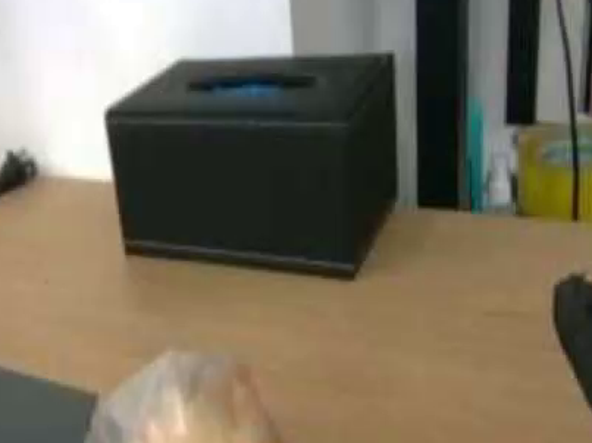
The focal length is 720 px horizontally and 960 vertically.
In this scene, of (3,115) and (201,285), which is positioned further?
(3,115)

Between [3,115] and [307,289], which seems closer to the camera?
[307,289]

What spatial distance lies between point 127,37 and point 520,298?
1.308ft

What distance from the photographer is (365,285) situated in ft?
1.76

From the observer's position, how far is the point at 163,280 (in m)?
0.57

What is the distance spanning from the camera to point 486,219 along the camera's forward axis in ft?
1.96

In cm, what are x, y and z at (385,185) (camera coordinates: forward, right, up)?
(59.0, 6.9, 2.0)

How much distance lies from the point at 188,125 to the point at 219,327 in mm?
118

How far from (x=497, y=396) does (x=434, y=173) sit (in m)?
0.33

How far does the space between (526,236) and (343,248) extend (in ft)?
0.48

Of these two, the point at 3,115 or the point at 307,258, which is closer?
the point at 307,258

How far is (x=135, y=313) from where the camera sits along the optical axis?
1.751 ft

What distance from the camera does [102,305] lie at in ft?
1.79

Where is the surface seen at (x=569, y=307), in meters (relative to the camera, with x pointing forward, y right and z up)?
(0.129, 0.046, -0.011)

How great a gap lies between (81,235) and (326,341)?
28.0cm

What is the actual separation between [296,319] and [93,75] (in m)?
0.33

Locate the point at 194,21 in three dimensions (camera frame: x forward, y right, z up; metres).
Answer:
(0.651, -0.094, 0.135)

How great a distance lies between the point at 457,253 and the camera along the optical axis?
1.841 feet

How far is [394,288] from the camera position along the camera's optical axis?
1.742 feet

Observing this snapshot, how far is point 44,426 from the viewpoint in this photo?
43.0cm

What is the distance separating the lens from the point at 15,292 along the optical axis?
0.57 meters
